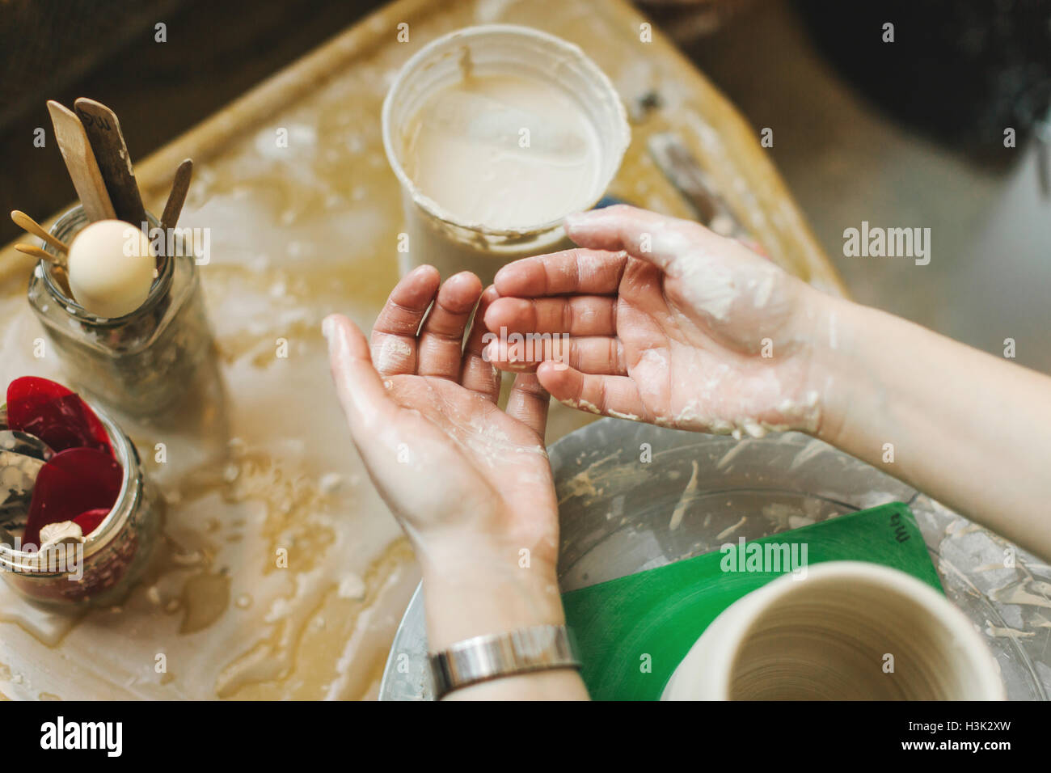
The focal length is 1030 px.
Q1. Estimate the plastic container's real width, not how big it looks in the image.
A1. about 13.7cm

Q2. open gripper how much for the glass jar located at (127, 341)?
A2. about 9.5cm

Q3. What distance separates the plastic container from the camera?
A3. about 61.4cm

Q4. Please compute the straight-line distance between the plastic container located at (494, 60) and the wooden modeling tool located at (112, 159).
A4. about 22.8cm

